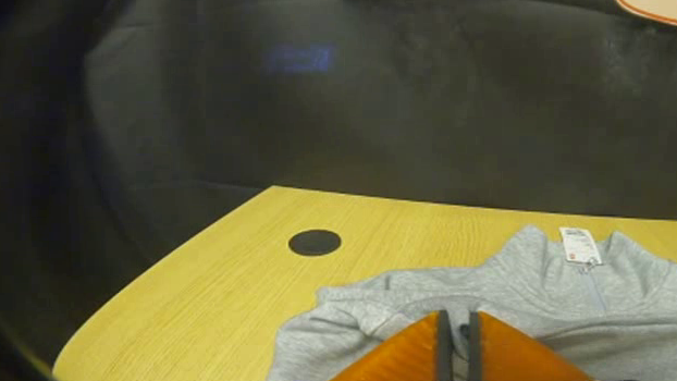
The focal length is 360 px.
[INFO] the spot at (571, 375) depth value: 69 mm
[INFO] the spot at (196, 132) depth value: 562 mm
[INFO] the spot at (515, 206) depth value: 467 mm
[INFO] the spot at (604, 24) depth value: 302 mm
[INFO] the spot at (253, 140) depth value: 559 mm
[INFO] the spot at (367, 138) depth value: 517 mm
